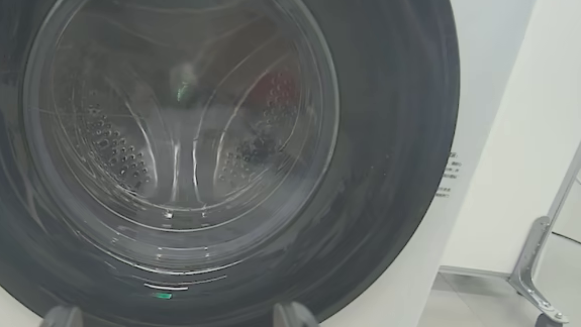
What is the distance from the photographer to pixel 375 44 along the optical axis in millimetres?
466

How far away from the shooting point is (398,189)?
479 millimetres

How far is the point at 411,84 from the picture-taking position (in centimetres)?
46.8

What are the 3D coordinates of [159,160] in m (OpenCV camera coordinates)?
(-0.133, -0.004, 0.506)

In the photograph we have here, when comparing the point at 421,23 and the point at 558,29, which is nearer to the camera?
the point at 421,23

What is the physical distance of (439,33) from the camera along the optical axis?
45.9 cm

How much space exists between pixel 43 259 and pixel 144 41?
23.3 centimetres

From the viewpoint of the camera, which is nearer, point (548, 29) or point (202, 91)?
point (202, 91)

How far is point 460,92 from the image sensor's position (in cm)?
46.7

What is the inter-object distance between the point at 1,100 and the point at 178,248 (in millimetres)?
225

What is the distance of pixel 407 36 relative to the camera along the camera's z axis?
461mm

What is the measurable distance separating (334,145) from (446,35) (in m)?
0.120

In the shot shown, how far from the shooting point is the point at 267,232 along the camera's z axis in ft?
1.633

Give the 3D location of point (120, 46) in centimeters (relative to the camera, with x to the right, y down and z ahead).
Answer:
(-15.7, -11.0, 46.7)

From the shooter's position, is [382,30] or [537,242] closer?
[382,30]

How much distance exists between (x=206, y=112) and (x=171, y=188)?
0.085 metres

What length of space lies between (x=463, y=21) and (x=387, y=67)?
0.257 feet

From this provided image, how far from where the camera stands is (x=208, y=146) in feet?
1.674

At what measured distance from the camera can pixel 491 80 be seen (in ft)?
1.688

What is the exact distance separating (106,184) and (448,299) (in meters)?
1.006

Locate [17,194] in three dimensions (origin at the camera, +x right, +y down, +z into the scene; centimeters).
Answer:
(-26.2, 2.5, 44.2)
